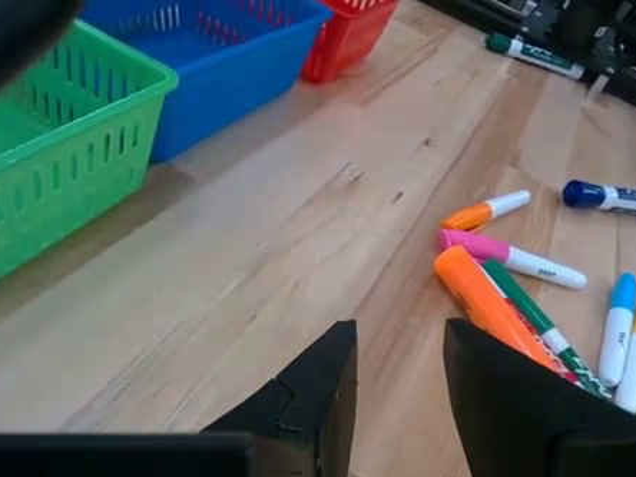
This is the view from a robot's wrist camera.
With the least rotation, the arm should get the green basket seen at 39,162 off the edge of the image. Should the camera yaw left or right? -> Right.
If the robot turned its wrist camera as little as possible so that the pink marker seen at 484,248 ended up dead centre, would it turn right or left? -> Right.
If a perception system reported the pink marker seen at 484,248's side relative to the gripper in the camera view without error, which side would it report, right or left? -> Right.
To blur out the part of the green basket seen at 39,162 for privacy, which half of the image can stay sharp, left or right? -> Right.
